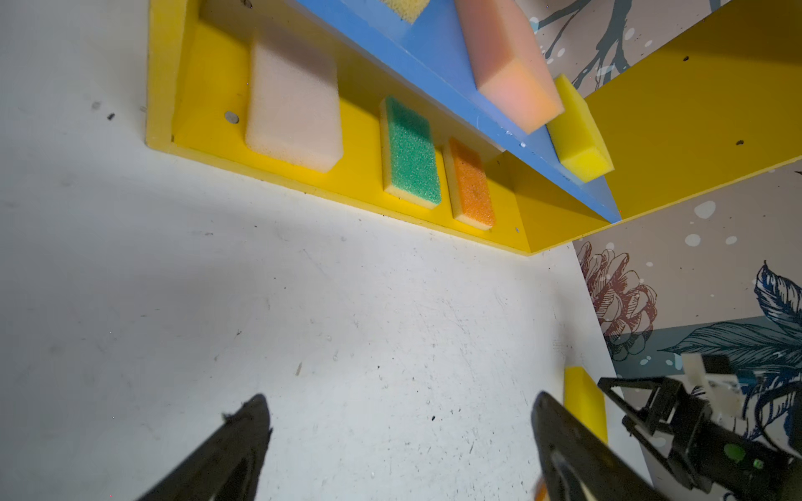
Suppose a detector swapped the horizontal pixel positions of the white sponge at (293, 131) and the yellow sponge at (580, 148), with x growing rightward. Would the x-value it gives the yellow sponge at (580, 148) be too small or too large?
too small

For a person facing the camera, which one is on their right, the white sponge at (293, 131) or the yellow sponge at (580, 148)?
the white sponge

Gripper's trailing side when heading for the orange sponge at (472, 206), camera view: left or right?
left

